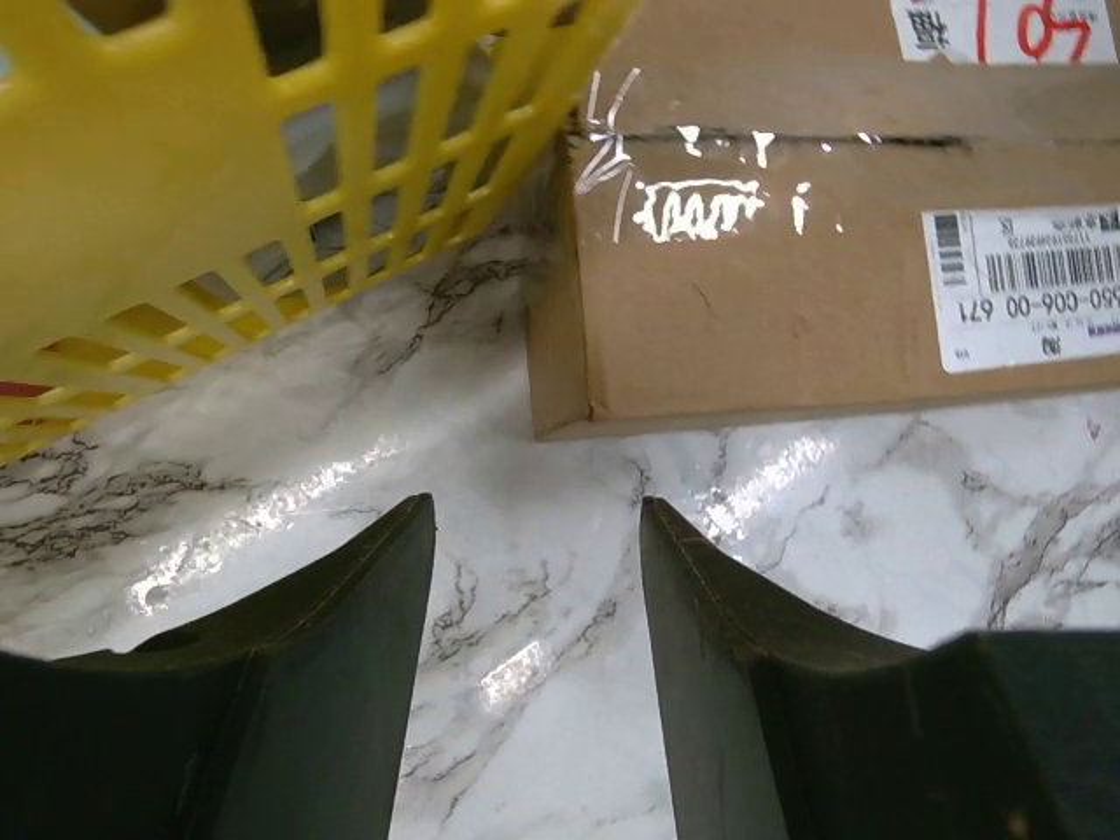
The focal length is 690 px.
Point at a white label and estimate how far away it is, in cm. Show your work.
Location: (1024, 279)
Edge pixels: (1021, 210), (1026, 362)
Size in pixels = sqrt((1026 - 1021)**2 + (362 - 210)**2) = 152 px
Actual size ~ 4.5 cm
Depth = focal length * actual size / size in pixels = 690 * 4.5 / 152 = 20.4 cm
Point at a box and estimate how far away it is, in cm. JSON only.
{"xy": [753, 272], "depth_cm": 18.1}
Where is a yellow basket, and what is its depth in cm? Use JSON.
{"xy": [165, 235], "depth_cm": 11.7}
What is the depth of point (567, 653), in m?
0.261
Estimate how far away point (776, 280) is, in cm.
18.2
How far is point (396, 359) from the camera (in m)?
0.255
